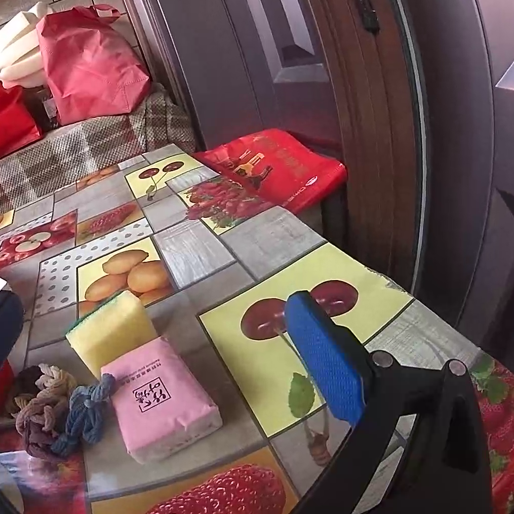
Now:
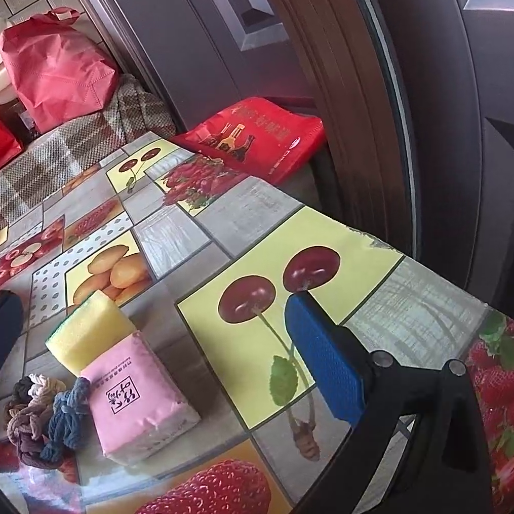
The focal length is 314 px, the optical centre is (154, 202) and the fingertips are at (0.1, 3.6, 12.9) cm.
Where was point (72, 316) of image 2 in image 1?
[97, 312]
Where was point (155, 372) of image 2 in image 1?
[186, 376]
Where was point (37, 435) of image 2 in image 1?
[49, 427]
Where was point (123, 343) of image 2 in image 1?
[151, 345]
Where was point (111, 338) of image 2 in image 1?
[135, 338]
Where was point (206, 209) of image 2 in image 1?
[231, 230]
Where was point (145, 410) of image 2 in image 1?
[176, 410]
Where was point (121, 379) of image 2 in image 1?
[149, 379]
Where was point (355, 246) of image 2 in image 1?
[372, 285]
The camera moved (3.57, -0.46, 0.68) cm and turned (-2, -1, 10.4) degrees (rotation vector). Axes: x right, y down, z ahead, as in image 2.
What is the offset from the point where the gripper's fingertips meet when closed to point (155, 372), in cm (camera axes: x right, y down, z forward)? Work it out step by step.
In image 1: (186, 376)
Lens distortion: too large to triangulate
Estimated depth ≈ 14.7 cm
Right of the camera ≈ 0.1 cm
Down from the camera ≈ 8.9 cm
From the fingertips = (right, down, depth) - fingertips = (0.1, 8.9, 14.7) - (0.1, 3.6, 12.9) = (0.0, 5.3, 1.8) cm
Would closing now pinch that exact spot? no
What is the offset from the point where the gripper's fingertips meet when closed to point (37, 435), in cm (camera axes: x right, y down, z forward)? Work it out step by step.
In image 1: (49, 427)
Lens distortion: too large to triangulate
Estimated depth ≈ 13.8 cm
Right of the camera ≈ -6.9 cm
Down from the camera ≈ 13.9 cm
From the fingertips = (right, down, depth) - fingertips = (-6.9, 13.9, 13.8) - (0.1, 3.6, 12.9) = (-7.0, 10.3, 0.9) cm
Would closing now pinch that exact spot? no
